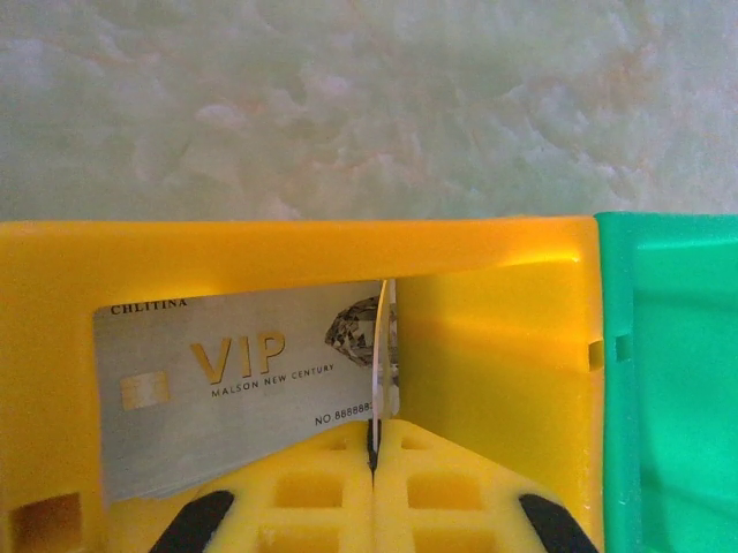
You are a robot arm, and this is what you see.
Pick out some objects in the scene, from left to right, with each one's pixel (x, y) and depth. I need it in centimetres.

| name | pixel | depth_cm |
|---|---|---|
| silver VIP card | [193, 391] | 12.2 |
| yellow plastic bin | [499, 324] | 13.2 |
| green plastic bin | [670, 282] | 20.2 |

